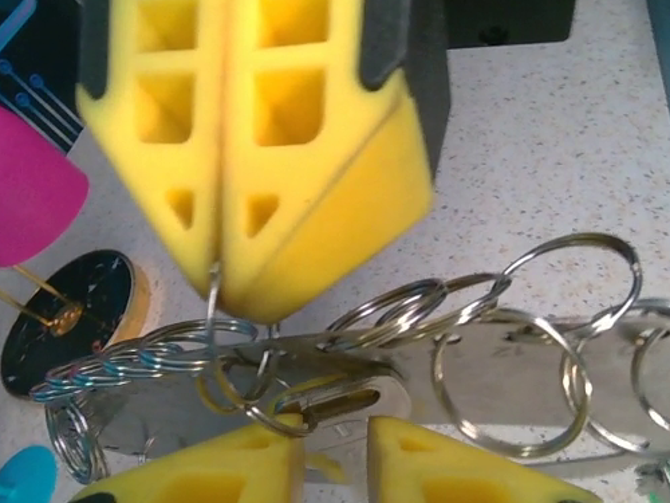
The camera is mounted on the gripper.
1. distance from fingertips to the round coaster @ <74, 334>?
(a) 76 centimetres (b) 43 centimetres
b
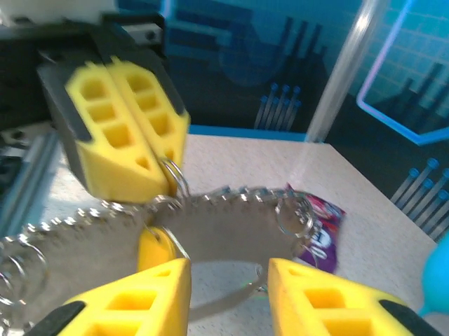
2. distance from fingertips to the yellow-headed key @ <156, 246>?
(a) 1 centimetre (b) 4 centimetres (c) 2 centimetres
b
